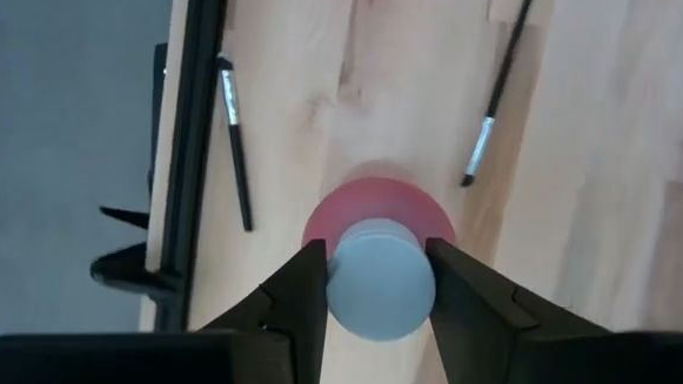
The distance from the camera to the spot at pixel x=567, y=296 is 0.26 m.
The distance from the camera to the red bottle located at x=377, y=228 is 0.10 m.
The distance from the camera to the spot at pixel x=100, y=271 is 0.29 m.
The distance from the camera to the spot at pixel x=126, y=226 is 1.37 m.
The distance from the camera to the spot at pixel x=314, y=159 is 0.29 m.
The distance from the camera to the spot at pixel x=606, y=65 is 0.24 m.
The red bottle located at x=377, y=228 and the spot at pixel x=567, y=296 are 0.23 m apart.
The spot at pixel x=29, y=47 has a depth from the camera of 1.37 m.
